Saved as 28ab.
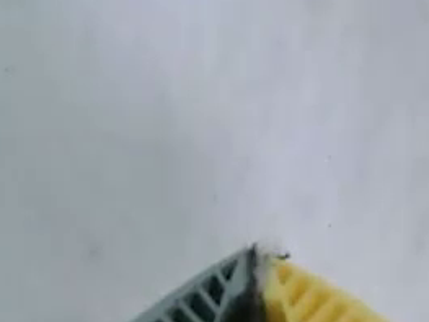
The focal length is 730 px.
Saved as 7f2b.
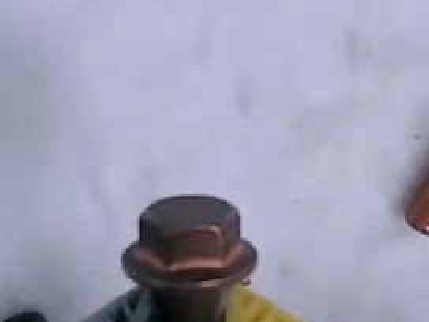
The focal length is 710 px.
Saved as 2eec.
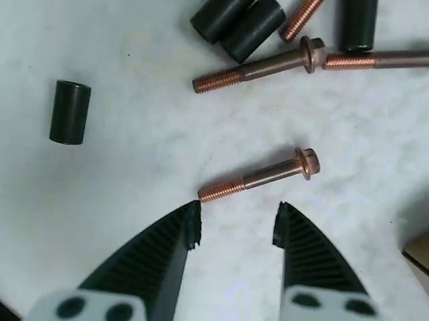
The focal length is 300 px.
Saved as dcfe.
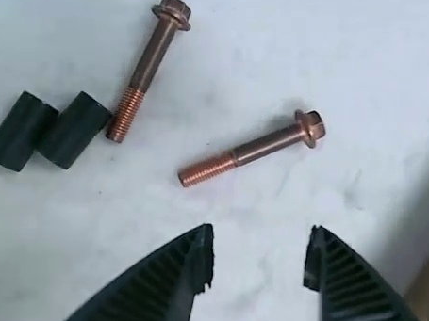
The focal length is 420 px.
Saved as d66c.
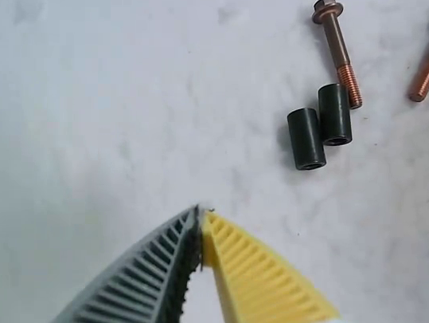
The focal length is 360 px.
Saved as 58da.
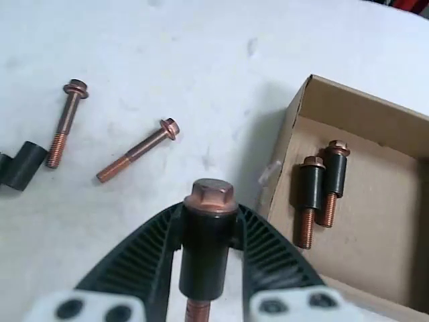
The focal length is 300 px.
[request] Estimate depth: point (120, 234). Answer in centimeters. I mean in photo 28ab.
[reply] 19.4
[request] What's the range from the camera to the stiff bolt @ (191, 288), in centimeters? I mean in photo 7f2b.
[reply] 11.1
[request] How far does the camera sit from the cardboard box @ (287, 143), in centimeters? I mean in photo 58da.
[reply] 21.6
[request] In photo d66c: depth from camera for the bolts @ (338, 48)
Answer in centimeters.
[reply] 22.4
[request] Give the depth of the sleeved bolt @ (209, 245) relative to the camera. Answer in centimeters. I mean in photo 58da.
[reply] 11.9
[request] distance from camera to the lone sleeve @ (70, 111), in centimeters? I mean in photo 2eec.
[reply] 16.4
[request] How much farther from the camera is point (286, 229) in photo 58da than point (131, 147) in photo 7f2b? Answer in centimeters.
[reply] 6.5
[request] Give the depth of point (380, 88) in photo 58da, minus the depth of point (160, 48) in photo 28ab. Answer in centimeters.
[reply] 11.0
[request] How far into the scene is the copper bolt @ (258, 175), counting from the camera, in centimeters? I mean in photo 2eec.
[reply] 17.8
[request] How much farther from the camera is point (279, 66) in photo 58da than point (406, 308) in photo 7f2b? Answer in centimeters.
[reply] 11.4
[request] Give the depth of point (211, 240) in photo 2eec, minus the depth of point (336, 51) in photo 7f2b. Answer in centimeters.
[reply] 2.8
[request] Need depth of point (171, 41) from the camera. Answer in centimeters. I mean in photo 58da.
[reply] 29.5
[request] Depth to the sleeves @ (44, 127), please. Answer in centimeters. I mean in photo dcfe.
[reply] 19.7
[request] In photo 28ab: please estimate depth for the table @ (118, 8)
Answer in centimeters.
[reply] 20.3
